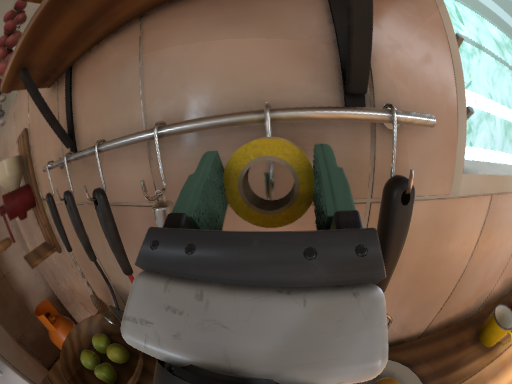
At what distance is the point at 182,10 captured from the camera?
5.66 inches

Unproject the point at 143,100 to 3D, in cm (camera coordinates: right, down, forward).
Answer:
(-13.5, -11.0, 19.0)

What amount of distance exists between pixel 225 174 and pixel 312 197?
0.195ft

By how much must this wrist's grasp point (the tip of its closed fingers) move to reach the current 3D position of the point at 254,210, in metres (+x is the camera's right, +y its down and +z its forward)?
(-0.009, 0.028, 0.005)

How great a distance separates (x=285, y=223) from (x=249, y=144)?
5.9cm

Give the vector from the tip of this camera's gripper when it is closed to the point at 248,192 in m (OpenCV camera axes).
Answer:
(-0.014, 0.016, 0.011)

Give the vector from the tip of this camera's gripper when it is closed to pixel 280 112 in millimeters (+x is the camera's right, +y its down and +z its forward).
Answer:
(10, -43, 6)

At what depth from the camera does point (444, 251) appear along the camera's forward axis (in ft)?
0.61

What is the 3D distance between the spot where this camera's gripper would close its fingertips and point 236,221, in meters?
0.11

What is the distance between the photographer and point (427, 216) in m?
0.18

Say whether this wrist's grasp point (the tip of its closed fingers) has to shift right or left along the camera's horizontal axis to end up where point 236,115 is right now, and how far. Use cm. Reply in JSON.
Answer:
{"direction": "left", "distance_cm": 2.3}

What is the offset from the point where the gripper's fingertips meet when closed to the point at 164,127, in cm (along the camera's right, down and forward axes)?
(-9.0, -4.2, 2.5)

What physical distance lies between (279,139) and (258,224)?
6.1cm

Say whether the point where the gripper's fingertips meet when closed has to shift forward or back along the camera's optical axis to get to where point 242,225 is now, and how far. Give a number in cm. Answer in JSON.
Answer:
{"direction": "forward", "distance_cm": 9.1}

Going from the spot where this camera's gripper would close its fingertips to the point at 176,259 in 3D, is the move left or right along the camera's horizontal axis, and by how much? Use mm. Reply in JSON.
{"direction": "left", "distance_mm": 38}

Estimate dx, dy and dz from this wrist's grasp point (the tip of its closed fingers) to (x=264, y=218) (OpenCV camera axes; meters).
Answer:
(-0.002, 0.034, 0.005)

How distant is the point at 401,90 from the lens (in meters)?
0.14

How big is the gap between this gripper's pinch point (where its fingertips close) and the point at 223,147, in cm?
8.2

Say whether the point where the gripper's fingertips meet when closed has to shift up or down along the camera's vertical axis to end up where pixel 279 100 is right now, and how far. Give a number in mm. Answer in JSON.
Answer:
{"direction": "up", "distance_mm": 70}

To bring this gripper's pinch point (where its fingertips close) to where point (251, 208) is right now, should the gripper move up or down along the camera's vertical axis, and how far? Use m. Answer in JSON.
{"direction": "down", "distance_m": 0.027}
